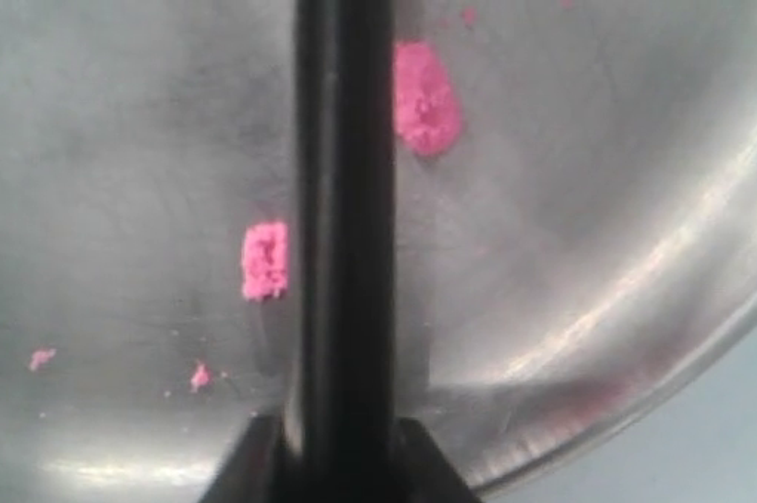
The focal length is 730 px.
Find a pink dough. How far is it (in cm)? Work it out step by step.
Pixel: (428, 111)
Opposite edges: (428, 45), (428, 156)
Span in the image = 156 − 45 = 111 px
Physical span ≈ 1.8 cm
Distance from the camera = focal length × physical span ÷ span in the image = 730 × 1.8 ÷ 111 = 11.8 cm
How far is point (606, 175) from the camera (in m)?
0.131
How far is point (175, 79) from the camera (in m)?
0.126
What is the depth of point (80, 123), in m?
0.127
